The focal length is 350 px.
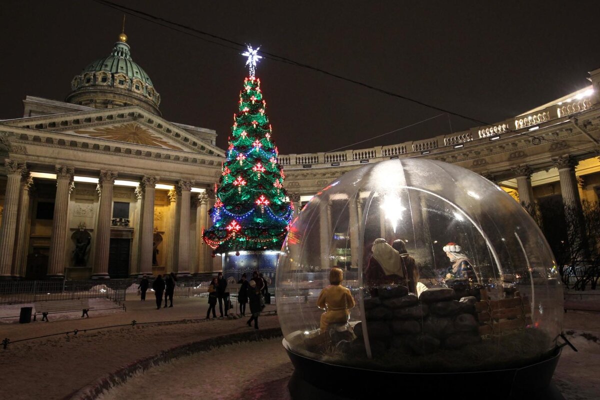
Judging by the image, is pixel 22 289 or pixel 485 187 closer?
pixel 485 187

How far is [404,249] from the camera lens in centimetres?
395

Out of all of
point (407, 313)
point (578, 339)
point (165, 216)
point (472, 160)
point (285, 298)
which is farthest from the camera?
point (165, 216)

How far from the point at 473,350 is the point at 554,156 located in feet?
79.0

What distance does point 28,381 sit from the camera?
15.8 feet

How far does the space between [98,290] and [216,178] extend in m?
13.3

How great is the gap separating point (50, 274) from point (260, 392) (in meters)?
25.2

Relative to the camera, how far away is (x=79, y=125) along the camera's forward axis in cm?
2670

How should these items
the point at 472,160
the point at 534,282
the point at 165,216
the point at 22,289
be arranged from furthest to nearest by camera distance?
the point at 165,216
the point at 472,160
the point at 22,289
the point at 534,282

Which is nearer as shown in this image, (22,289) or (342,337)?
(342,337)

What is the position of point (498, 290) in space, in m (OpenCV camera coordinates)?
(2.24, 1.02, 3.93)

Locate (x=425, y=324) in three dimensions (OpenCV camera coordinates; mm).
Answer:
(1279, 1269, 3537)

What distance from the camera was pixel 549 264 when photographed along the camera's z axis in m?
4.50

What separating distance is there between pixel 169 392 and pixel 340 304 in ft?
9.25

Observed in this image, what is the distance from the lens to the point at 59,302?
12.5 m

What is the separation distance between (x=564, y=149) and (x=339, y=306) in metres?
24.2

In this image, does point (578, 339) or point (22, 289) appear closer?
point (578, 339)

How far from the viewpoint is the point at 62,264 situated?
80.1 feet

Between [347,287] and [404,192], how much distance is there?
4.57 ft

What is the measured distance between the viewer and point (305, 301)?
4.82 m

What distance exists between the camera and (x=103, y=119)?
27.7 meters

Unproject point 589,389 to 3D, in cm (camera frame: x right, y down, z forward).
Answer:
(366, 239, 439)

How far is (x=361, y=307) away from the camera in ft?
12.4
